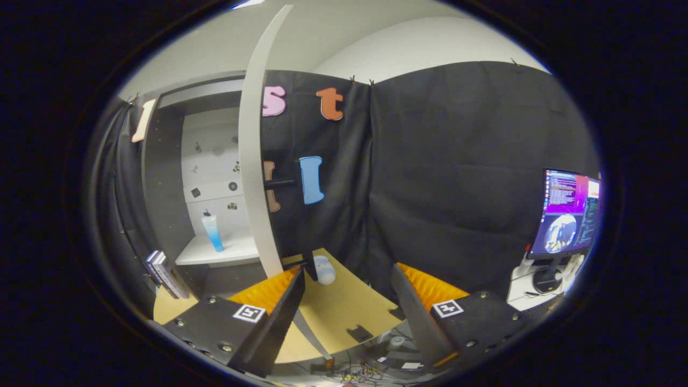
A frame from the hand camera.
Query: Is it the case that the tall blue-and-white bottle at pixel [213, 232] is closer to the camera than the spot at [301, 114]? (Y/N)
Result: Y.
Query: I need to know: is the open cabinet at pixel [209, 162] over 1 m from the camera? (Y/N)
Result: N.
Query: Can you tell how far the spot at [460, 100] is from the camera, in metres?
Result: That's 0.571 m.
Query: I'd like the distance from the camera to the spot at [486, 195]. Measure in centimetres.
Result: 59.6 cm or so.
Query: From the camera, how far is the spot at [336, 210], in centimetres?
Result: The depth is 107.2 cm.
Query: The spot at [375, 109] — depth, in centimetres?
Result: I'd say 99.9 cm.
